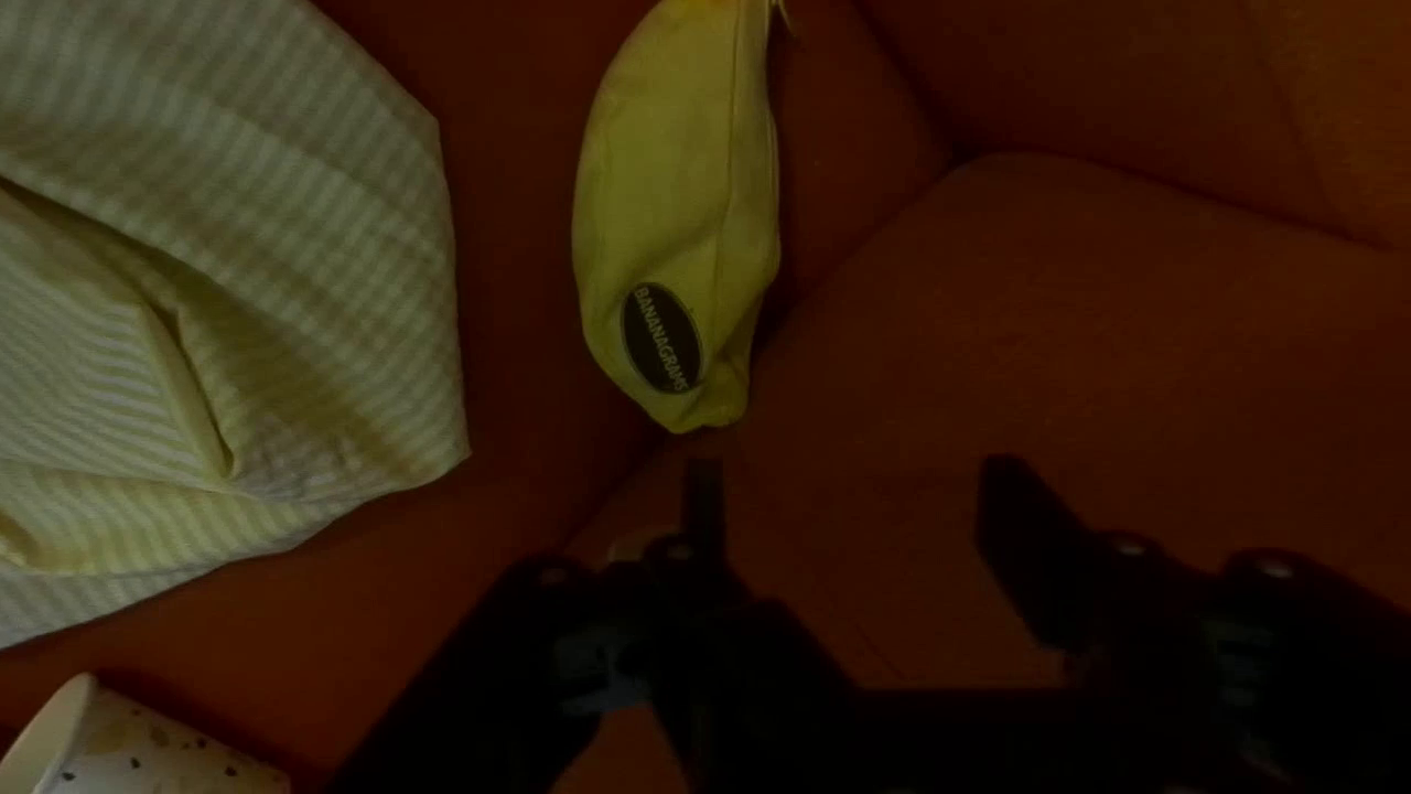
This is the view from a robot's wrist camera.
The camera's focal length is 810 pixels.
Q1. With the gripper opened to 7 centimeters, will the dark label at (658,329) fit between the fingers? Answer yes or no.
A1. Yes.

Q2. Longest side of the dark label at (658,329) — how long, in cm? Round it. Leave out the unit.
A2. 5

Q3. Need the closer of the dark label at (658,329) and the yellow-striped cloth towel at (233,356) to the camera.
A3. yellow-striped cloth towel

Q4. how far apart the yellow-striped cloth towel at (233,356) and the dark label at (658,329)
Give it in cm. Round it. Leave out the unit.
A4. 16

